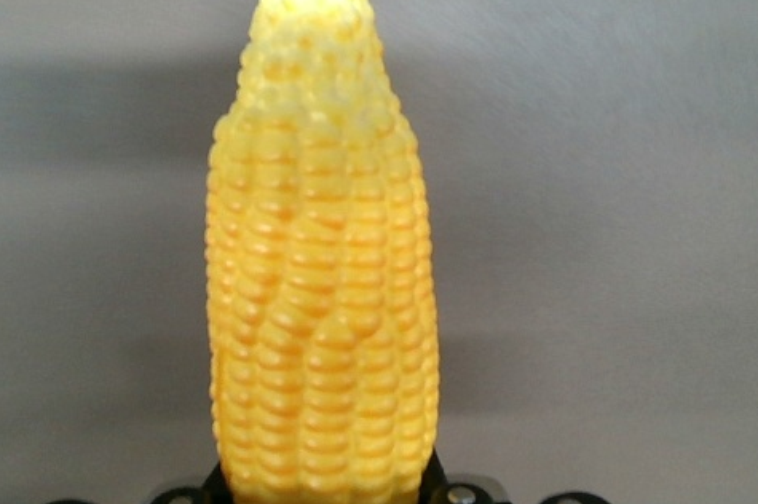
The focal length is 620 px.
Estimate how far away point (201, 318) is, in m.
0.190
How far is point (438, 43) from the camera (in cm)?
16.9
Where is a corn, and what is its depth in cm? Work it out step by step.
Location: (321, 311)
Edges: (208, 260), (429, 254)
Size in pixels = √((429 − 208)² + (260 − 254)²) = 221 px
True size ≈ 4.1 cm
Distance from the camera = focal length × true size ÷ size in pixels = 620 × 4.1 ÷ 221 = 11.5 cm
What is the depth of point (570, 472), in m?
0.202
